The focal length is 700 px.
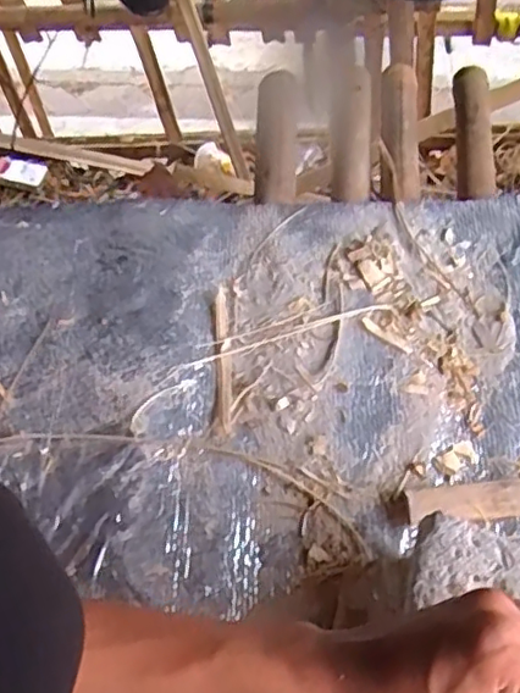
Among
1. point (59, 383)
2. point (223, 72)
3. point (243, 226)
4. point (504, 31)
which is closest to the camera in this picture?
point (59, 383)

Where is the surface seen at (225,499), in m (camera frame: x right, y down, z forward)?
(-0.027, 0.118, 0.532)

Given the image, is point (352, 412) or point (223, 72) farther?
point (223, 72)

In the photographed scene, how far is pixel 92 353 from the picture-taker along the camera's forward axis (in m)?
0.610

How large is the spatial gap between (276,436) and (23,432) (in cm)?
20.5

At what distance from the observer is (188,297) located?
633 millimetres

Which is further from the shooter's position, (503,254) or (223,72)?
(223,72)

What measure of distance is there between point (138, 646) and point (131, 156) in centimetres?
125.1

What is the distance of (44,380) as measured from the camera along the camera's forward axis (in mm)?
603

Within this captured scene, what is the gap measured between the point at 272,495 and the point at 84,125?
1.376 m

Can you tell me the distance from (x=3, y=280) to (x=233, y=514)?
31.2 centimetres

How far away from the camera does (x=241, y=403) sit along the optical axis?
58.0 cm

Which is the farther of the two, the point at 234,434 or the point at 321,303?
the point at 321,303

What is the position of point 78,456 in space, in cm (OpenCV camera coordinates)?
(-14.3, 8.8, 55.9)

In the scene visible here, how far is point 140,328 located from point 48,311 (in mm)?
89

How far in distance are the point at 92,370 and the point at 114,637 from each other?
324 millimetres

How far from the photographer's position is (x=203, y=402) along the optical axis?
1.907 feet

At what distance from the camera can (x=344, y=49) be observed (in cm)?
119.8

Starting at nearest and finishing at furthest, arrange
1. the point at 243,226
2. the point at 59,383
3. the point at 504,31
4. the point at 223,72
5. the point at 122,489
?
the point at 122,489 → the point at 59,383 → the point at 243,226 → the point at 504,31 → the point at 223,72

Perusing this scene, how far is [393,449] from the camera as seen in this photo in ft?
1.785

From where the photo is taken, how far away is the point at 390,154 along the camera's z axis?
71.6 cm

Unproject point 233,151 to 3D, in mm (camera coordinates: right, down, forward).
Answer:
(-45, -343, 1260)

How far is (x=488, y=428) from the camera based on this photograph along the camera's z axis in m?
0.552
